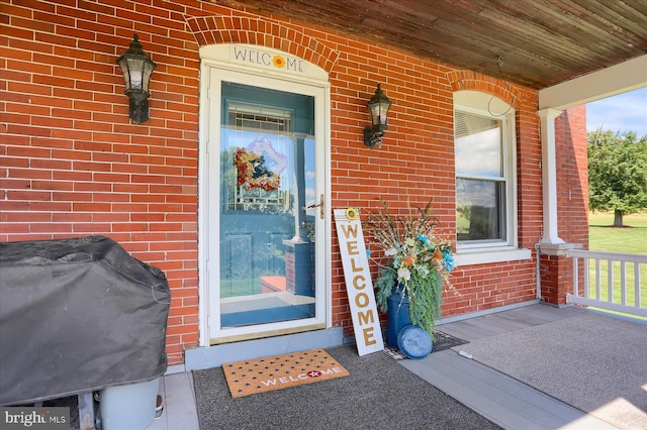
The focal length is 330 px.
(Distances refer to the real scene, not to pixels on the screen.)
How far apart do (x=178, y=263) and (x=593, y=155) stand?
11.3m

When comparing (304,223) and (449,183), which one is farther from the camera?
(449,183)

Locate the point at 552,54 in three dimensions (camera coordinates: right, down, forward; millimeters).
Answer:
(2507, -1765, 3658)

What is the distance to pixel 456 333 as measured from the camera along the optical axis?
134 inches

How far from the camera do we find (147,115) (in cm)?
242

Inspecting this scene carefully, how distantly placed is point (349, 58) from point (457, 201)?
2148 mm

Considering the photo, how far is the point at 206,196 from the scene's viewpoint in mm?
2658

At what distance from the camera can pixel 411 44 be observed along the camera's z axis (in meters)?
3.44

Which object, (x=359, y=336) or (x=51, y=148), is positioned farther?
(x=359, y=336)

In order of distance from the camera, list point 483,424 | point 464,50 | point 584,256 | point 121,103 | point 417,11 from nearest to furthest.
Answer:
1. point 483,424
2. point 121,103
3. point 417,11
4. point 464,50
5. point 584,256

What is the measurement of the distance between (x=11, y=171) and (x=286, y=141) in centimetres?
193

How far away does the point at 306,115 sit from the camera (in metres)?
3.13

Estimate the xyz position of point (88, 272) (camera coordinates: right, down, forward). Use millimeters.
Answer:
(-1126, 274, 1601)

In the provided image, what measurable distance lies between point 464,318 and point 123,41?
420 cm

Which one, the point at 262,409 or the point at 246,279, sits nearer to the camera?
the point at 262,409

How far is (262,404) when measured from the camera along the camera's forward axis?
6.88ft

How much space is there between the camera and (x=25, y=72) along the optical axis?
215 cm

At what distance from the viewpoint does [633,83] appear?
373 centimetres

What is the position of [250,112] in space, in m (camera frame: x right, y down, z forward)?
(-0.64, -0.90, 2.93)

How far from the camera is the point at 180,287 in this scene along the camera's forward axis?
255cm

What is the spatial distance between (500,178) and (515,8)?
7.30 feet

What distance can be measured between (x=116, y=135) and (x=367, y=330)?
2.51 meters

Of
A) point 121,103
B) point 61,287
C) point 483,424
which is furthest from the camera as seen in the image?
point 121,103
